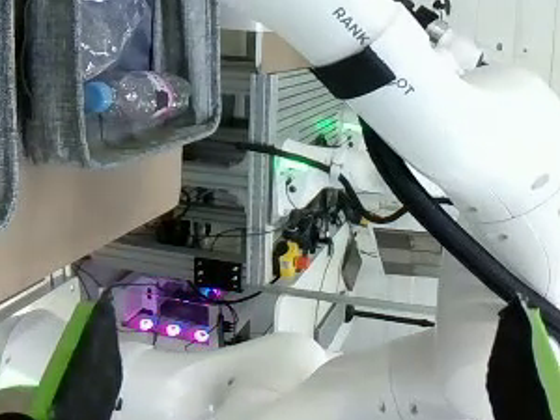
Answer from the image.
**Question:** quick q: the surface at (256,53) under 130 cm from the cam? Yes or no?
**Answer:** no

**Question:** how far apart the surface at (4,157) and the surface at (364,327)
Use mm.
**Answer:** 2902 mm

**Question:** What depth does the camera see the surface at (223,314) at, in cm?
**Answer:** 225.0 cm

